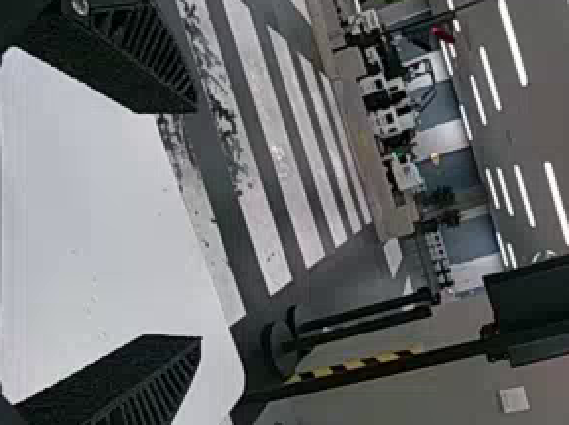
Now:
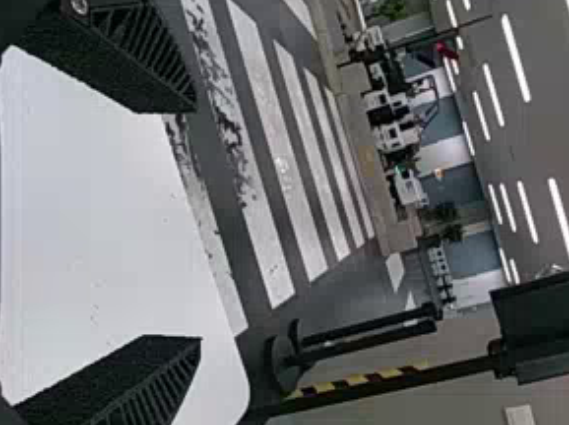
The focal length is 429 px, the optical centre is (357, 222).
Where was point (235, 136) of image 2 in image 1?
[229, 124]
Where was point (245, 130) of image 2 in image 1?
[239, 118]
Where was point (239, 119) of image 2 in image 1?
[233, 106]
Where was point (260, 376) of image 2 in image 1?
[259, 360]
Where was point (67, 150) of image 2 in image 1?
[61, 148]
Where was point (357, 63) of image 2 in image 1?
[352, 48]
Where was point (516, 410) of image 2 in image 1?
[510, 391]
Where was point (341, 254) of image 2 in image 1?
[338, 241]
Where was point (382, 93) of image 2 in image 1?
[379, 77]
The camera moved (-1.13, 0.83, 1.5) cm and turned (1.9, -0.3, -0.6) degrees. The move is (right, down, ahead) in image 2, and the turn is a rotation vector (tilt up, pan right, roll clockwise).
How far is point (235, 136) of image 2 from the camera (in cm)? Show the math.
In image 1: (229, 124)
Lens distortion: small
With the camera's turn undone = (229, 124) rotated by (-1.9, 0.3, 0.6) degrees = (233, 138)
Shift in x = 233 - 235 = -2 px, too small to triangulate
Depth by eye ≈ 264.5 cm
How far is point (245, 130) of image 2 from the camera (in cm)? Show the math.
In image 1: (239, 118)
Lens distortion: small
With the camera's turn undone = (239, 118) rotated by (-1.9, 0.3, 0.6) degrees = (243, 132)
Shift in x = 243 - 245 = -2 px, too small to triangulate
Depth by eye ≈ 282.9 cm
